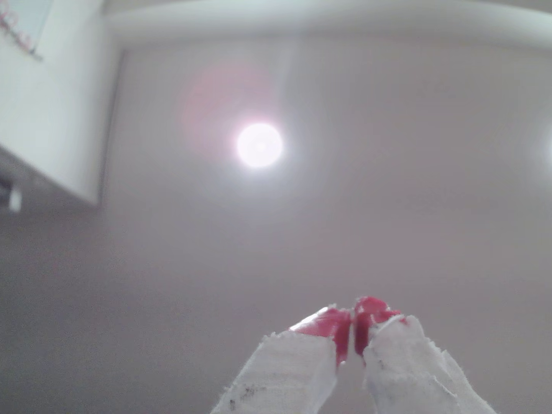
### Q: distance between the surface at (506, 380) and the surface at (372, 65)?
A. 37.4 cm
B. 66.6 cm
B

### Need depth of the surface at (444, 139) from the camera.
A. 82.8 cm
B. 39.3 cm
A

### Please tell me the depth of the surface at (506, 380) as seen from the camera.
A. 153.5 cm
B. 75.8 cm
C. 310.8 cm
B

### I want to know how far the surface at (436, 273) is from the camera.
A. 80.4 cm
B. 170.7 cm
A

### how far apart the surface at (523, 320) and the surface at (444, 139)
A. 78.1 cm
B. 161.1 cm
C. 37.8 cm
C

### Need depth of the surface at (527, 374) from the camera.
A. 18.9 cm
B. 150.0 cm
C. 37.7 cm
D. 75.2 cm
D

